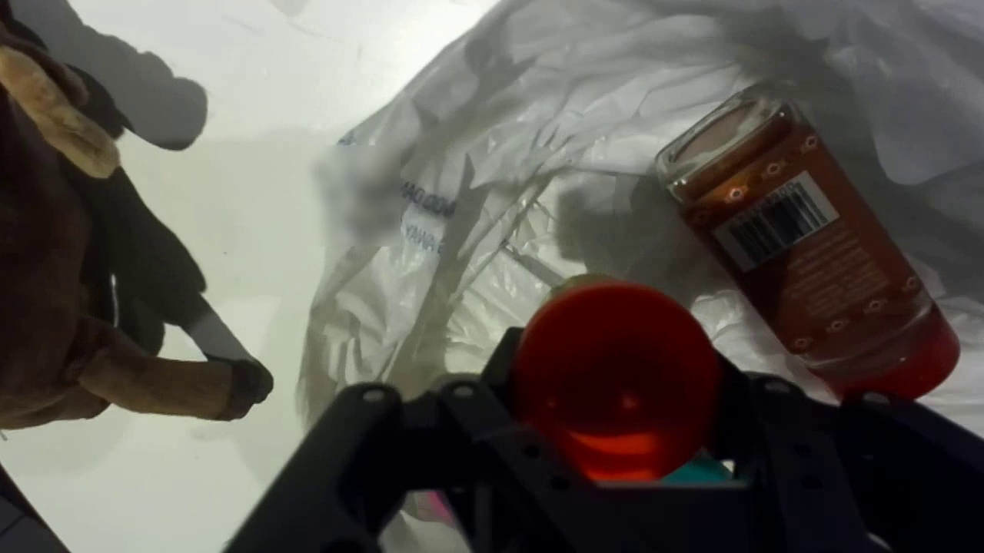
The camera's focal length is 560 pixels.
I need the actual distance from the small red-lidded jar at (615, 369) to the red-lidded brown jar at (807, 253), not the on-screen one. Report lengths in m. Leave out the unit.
0.073
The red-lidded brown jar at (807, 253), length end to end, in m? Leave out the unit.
0.111
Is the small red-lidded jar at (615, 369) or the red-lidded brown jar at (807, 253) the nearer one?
small red-lidded jar
